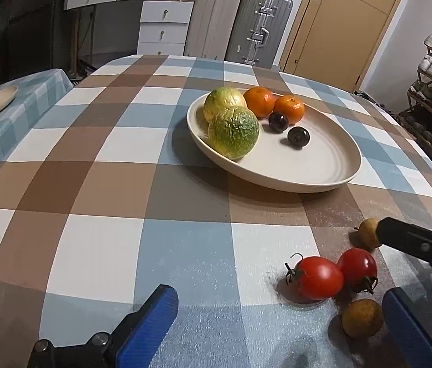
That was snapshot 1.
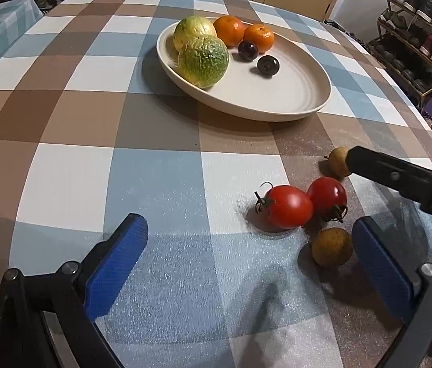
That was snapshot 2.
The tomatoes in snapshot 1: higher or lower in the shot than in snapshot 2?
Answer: lower
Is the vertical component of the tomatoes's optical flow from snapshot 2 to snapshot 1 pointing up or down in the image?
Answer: down
